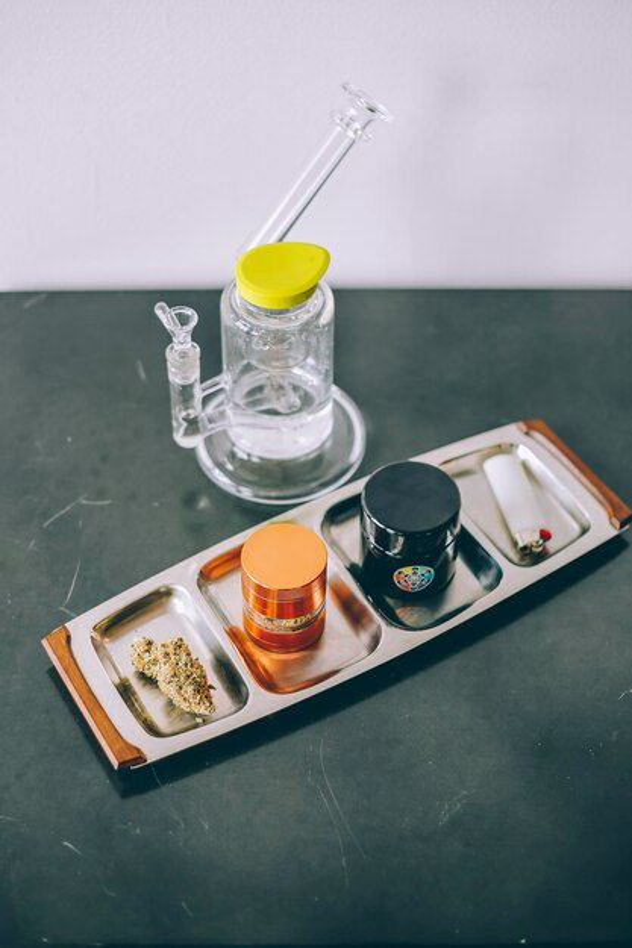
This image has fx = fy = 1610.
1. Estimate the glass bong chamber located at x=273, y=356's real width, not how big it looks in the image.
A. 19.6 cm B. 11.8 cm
B
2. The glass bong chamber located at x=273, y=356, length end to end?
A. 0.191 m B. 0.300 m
B
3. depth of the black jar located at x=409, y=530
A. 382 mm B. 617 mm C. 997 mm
C
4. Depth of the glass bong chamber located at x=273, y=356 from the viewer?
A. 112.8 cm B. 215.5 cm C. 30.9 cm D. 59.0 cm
A
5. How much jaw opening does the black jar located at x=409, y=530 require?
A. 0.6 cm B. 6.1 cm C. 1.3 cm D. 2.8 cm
B
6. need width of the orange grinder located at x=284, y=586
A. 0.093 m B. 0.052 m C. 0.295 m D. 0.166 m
B
